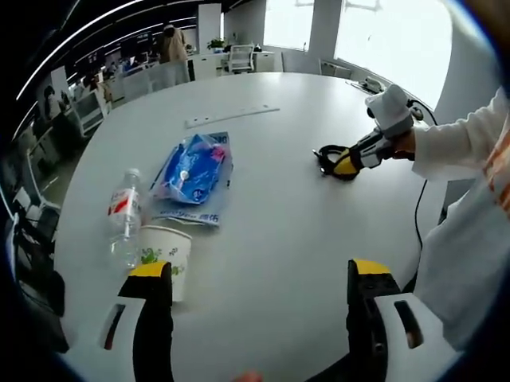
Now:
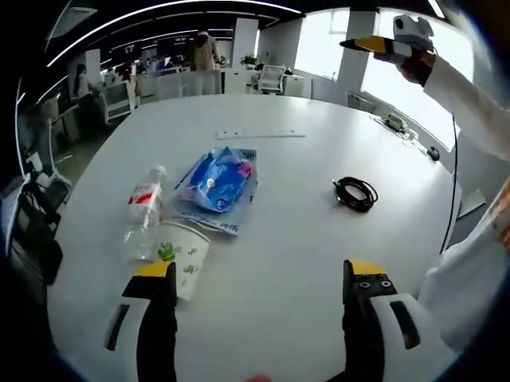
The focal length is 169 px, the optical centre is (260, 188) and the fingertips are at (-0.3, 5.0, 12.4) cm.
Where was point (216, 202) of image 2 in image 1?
[192, 194]
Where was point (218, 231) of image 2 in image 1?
[199, 223]
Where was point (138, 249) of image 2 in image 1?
[125, 258]
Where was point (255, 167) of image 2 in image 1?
[229, 149]
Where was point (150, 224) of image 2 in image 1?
[131, 230]
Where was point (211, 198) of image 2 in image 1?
[186, 191]
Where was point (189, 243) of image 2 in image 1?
[169, 243]
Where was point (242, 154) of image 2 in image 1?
[213, 139]
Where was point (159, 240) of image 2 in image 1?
[141, 247]
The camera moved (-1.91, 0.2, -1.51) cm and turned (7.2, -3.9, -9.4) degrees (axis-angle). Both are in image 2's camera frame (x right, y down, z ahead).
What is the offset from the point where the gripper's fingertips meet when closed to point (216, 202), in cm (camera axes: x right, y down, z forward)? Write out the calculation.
In image 1: (192, 194)
Lens distortion: too large to triangulate
Estimated depth ≈ 26.2 cm
Right of the camera ≈ -7.0 cm
Down from the camera ≈ 2.2 cm
Offset = (right, down, depth) − fingertips = (-7.0, 2.2, 26.2) − (-0.3, 5.0, 12.4) = (-6.7, -2.8, 13.8) cm
Would the fingertips close on that exact spot? no
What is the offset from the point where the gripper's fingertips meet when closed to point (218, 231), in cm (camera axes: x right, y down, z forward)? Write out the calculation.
In image 1: (199, 223)
Lens distortion: too large to triangulate
Estimated depth ≈ 22.9 cm
Right of the camera ≈ -5.8 cm
Down from the camera ≈ 6.0 cm
Offset = (right, down, depth) − fingertips = (-5.8, 6.0, 22.9) − (-0.3, 5.0, 12.4) = (-5.5, 1.0, 10.5) cm
Would the fingertips close on that exact spot? no
